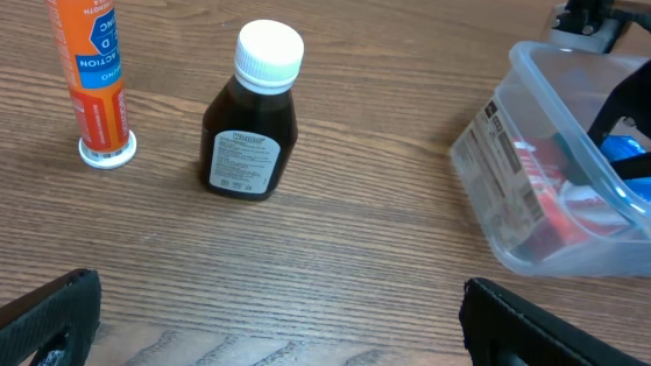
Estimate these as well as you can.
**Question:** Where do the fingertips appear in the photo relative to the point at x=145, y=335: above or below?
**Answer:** above

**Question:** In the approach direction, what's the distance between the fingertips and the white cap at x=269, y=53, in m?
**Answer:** 0.091 m

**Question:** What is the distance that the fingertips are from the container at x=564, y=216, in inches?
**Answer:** 7.9 in

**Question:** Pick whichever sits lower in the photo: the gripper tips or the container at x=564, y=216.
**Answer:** the gripper tips

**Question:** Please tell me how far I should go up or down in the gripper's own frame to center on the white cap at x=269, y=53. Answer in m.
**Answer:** up: 0.042 m

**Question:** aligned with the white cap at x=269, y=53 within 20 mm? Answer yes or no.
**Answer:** no

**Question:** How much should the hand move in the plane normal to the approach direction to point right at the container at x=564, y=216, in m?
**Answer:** right: 0.162 m; down: 0.051 m

